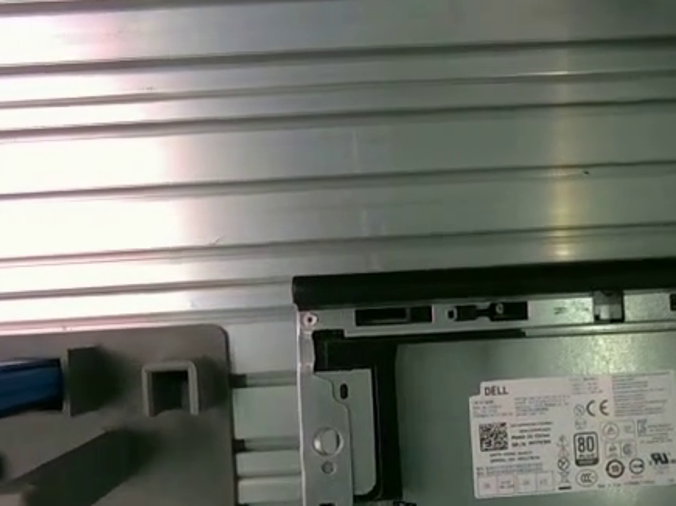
depth reading for the surface at <348, 155> ... 15 inches
depth reading for the surface at <644, 396> ... 9 inches
Distance (the surface at <550, 16>, the surface at <530, 143>) ... 3 inches
distance camera to the surface at <550, 16> ... 16 inches
